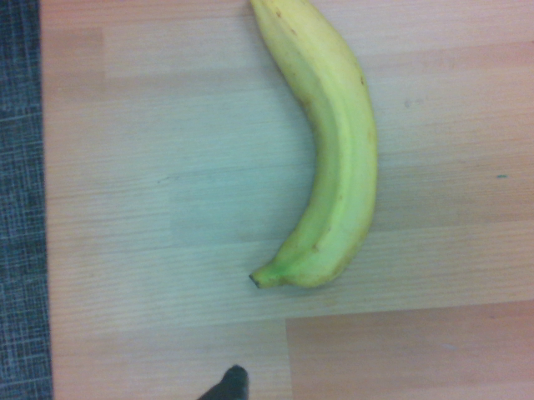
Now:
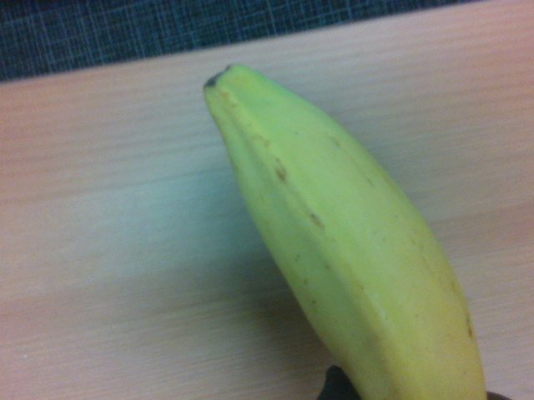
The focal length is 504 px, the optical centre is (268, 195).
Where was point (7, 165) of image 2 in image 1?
[147, 12]
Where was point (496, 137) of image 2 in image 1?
[447, 17]
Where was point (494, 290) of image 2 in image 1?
[436, 112]
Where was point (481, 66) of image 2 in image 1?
out of view
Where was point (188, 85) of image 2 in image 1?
out of view
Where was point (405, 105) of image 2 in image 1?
out of view
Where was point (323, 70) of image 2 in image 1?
out of view
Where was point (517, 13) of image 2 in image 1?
out of view
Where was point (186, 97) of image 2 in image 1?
out of view
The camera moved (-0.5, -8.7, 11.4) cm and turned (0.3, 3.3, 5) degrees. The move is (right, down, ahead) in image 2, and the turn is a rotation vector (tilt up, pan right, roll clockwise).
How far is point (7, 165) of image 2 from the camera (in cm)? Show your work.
Match in image 1: (147, 12)
Lens distortion: small
Without the rotation = (147, 12) rotated by (-0.3, -3.3, -5) degrees = (100, 25)
Shift in y = 25 - 165 = -140 px
Pixels from centre = 25 - 195 = -170 px
Depth = (focal length * move down - pixels from centre * move ahead) / shift = (504 * (-8.7) - (-170) * 11.4) / (-140) = (-4384.8 - (-1938)) / (-140) = -2446.8 / (-140) = 17.5 cm
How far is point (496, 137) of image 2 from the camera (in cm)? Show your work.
Match in image 1: (447, 17)
Lens distortion: small
Without the rotation = (447, 17) rotated by (-0.3, -3.3, -5) degrees = (399, 10)
Shift in y = 10 - 137 = -127 px
Pixels from centre = 10 - 195 = -185 px
Depth = (focal length * move down - pixels from centre * move ahead) / shift = (504 * (-8.7) - (-185) * 11.4) / (-127) = (-4384.8 - (-2109)) / (-127) = -2275.8 / (-127) = 17.9 cm
